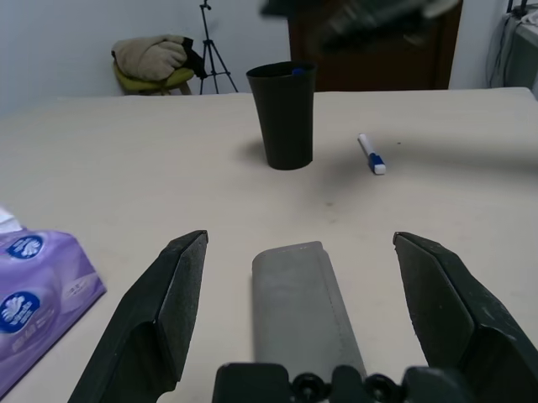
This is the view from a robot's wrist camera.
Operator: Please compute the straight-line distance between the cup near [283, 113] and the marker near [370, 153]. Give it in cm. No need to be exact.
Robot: It comes to 12cm.
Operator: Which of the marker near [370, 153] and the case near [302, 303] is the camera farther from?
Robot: The marker is further away.
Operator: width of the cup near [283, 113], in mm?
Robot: Probably around 64mm.
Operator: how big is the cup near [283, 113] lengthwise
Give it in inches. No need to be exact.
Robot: Maybe 5in.
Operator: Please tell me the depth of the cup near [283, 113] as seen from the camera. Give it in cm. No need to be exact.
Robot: Somewhere near 37cm.
